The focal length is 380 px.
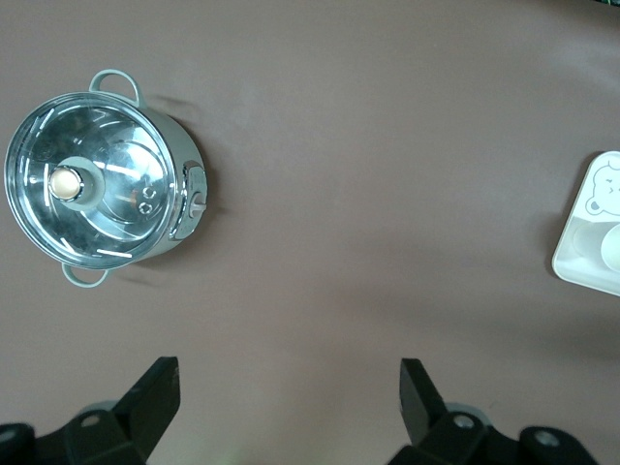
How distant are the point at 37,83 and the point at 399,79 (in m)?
0.603

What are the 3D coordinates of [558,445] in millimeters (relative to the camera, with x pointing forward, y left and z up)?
(92, -61, -52)

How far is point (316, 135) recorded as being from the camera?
620 millimetres

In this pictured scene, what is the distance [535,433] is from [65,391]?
2.743 feet

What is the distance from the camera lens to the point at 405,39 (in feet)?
1.950

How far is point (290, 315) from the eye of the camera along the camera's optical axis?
665 mm

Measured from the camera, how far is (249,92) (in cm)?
61.5

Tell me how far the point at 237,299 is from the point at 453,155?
44.2 cm

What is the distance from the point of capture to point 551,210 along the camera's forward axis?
622 millimetres

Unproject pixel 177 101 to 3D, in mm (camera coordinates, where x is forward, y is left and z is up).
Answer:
(622, 225, 225)

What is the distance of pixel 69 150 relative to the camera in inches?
21.38

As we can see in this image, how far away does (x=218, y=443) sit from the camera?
0.704m

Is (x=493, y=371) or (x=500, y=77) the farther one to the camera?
(x=493, y=371)

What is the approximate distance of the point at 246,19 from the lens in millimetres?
599

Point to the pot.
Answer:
[107,184]

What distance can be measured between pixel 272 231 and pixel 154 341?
30.0 centimetres

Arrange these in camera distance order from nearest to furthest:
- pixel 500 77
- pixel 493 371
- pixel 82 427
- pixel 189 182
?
1. pixel 82 427
2. pixel 189 182
3. pixel 500 77
4. pixel 493 371

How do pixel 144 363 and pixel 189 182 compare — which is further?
pixel 144 363
